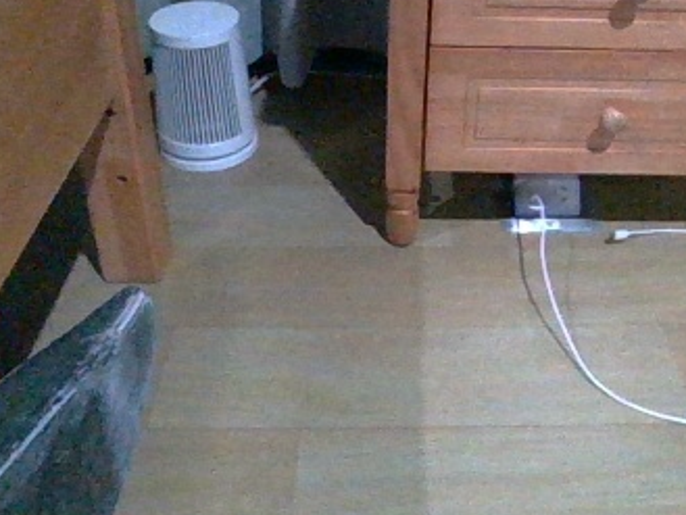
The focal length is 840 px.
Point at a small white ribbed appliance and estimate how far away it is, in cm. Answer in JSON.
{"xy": [205, 107], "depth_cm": 100.2}
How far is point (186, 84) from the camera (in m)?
0.984
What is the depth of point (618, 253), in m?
0.951
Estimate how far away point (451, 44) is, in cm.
80.9
